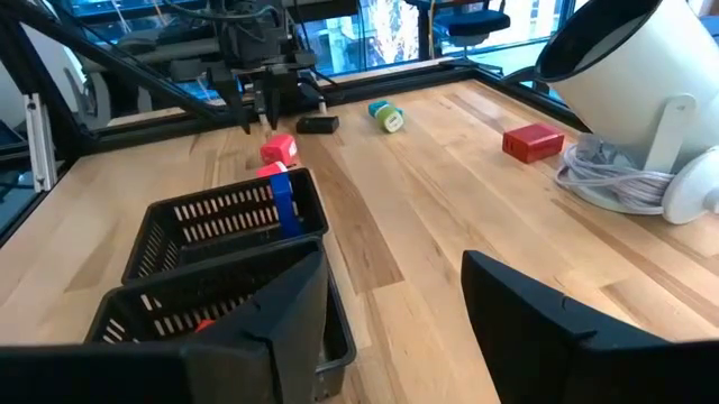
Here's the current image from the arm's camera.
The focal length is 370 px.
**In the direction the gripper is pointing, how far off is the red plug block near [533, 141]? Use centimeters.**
32.6 centimeters

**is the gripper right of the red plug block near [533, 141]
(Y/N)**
N

